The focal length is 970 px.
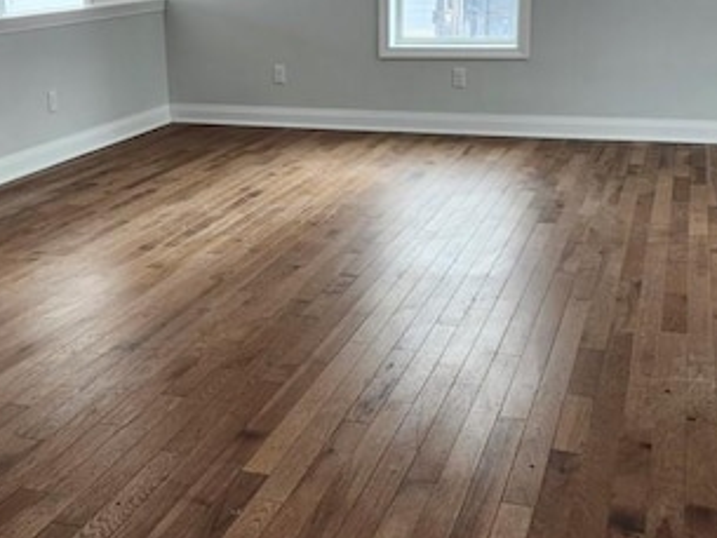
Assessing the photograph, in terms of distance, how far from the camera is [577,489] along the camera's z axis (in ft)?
7.68

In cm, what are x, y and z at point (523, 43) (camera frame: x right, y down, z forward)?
(109, -150, 640)

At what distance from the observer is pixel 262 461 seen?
245cm

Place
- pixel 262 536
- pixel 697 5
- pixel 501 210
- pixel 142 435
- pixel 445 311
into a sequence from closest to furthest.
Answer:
pixel 262 536
pixel 142 435
pixel 445 311
pixel 501 210
pixel 697 5

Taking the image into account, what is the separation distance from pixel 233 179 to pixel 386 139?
1.45m

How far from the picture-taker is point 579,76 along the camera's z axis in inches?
251

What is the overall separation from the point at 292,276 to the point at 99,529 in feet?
5.96

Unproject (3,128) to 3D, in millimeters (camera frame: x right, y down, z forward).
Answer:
(-2068, -821, 5475)

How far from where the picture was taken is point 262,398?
2.80m

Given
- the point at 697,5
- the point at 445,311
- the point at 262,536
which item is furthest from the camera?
the point at 697,5

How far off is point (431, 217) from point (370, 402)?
6.72ft

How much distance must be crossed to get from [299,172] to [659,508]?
3695mm

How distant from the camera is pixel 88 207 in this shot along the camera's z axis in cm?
488

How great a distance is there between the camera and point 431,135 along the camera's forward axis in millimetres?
6666

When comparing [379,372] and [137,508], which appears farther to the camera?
[379,372]

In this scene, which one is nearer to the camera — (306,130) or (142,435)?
(142,435)

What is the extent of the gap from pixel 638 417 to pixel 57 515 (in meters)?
1.53

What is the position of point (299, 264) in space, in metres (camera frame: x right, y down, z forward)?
(-0.25, -0.02, 4.01)

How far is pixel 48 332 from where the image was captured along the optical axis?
328 centimetres

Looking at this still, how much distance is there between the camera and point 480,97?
6.59 m

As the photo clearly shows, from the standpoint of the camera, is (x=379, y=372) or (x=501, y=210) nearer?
(x=379, y=372)

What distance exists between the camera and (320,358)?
10.1ft

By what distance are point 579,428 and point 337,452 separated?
2.14ft
